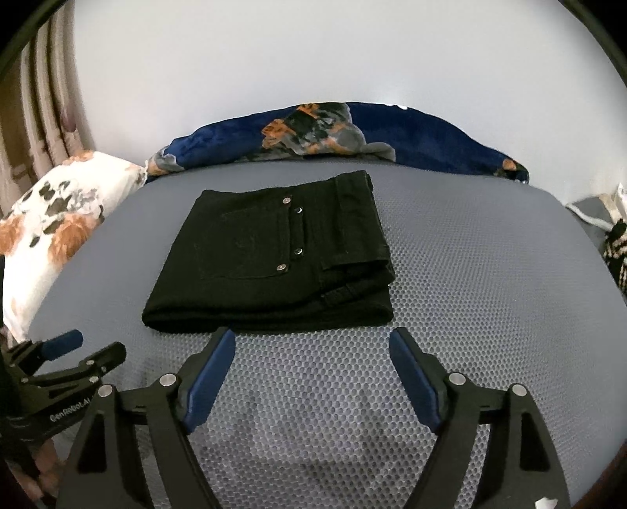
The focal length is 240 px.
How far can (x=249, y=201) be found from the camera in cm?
31.3

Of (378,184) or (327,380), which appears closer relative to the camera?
(327,380)

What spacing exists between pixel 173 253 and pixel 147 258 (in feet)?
0.30

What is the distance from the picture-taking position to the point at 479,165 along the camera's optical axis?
16.11 inches

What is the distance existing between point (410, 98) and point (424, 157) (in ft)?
0.53

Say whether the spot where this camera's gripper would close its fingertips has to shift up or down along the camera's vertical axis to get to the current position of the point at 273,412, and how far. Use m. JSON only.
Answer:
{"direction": "down", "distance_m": 0.080}

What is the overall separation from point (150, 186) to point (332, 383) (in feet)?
2.19

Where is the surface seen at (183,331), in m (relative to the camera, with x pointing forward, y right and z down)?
(0.221, -0.133, 0.067)

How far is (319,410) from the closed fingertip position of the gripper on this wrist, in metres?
0.09

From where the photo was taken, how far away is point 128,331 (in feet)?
0.74

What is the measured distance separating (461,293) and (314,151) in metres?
0.40

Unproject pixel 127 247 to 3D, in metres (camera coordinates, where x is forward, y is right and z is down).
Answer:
(0.346, -0.336, -0.035)

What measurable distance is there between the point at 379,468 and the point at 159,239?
1.388 feet

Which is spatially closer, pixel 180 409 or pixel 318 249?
pixel 180 409

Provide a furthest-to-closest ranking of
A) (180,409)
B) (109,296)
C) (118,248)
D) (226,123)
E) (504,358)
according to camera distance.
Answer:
(226,123), (118,248), (109,296), (504,358), (180,409)

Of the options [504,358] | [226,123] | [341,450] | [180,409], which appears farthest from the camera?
[226,123]

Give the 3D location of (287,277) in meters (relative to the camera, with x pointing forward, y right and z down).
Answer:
(0.216, -0.022, 0.010)

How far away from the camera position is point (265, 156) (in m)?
0.51

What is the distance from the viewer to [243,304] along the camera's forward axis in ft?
0.67

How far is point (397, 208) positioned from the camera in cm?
34.2

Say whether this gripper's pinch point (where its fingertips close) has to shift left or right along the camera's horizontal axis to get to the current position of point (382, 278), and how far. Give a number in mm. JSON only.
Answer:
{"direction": "right", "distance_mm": 59}

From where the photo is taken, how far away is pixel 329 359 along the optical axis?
0.641 feet

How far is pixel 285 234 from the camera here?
0.26 meters

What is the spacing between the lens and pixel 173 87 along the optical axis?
18.61 inches

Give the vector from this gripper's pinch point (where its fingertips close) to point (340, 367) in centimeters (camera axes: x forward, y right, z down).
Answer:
(6.2, 2.3, 4.8)

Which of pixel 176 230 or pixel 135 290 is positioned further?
pixel 176 230

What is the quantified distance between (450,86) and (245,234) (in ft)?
1.83
